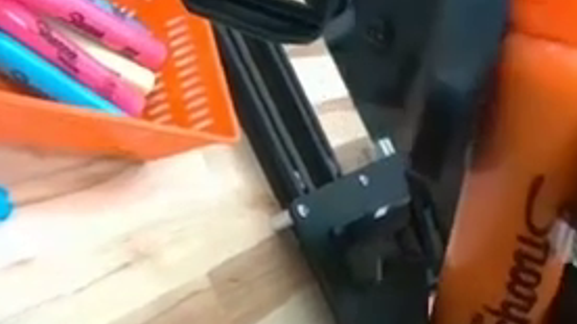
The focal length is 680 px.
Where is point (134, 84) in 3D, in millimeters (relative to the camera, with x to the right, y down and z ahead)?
(-85, -44, 414)

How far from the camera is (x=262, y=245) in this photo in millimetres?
473

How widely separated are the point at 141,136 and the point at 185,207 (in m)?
0.07

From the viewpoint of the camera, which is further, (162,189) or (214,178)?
(214,178)

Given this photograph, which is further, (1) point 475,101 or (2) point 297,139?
(2) point 297,139

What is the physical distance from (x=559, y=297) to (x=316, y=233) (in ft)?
1.32

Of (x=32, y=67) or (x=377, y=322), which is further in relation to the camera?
(x=32, y=67)

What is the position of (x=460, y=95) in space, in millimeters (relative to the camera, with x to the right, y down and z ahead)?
(20, -8, 77)

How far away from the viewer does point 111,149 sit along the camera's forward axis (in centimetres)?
39.0

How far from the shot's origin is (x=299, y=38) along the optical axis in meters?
0.17

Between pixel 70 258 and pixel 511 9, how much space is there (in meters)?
0.31

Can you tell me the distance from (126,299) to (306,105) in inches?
9.74

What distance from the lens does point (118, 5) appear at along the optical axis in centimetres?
42.5

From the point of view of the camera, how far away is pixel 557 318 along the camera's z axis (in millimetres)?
86

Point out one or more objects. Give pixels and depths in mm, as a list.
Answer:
- orange Sharpie marker [532, 193]: 80 mm

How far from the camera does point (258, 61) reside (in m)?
0.55

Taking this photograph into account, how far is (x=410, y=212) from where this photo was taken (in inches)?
19.46

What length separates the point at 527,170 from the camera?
79 millimetres
